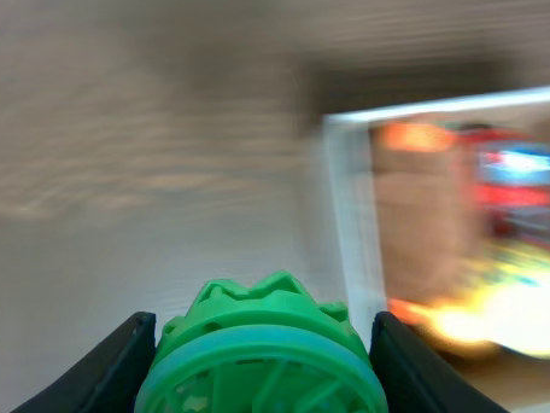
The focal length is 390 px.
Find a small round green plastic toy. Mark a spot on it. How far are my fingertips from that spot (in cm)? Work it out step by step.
Where the fingertips would meet: at (251, 335), depth ≈ 9.5 cm
Small round green plastic toy: at (261, 353), depth ≈ 6.9 cm
Forward = object depth − fingertip depth = 6.9 − 9.5 = -2.6 cm
Right of the fingertips ≈ 0.2 cm
Down from the fingertips ≈ -0.6 cm
Straight-line distance = √(forward² + right² + down²) = √((-2.6)² + 0.2² + (-0.6)²) = 2.7 cm
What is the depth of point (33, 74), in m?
0.306
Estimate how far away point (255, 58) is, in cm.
32.0
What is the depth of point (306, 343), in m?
0.071
